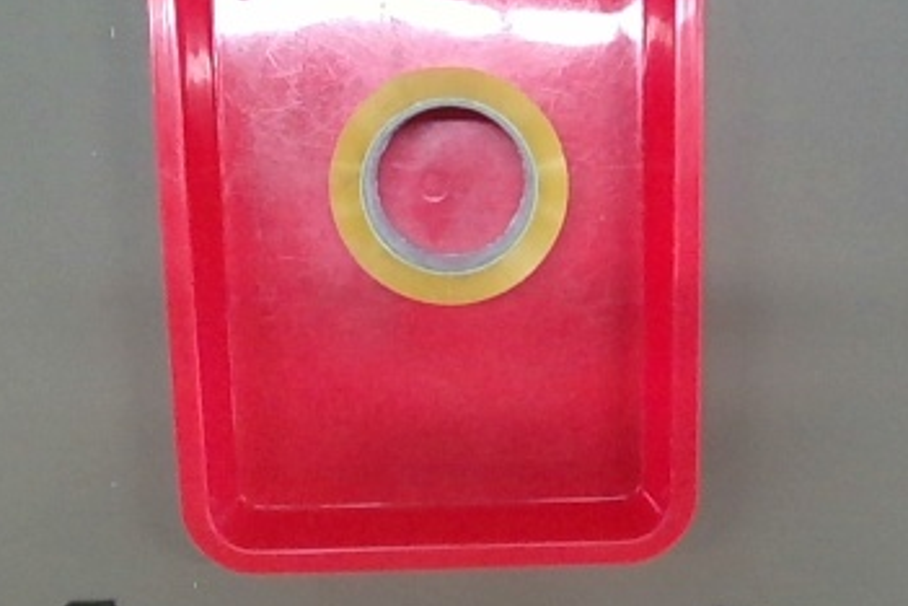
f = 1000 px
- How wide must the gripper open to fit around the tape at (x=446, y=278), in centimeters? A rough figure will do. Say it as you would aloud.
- eleven centimetres
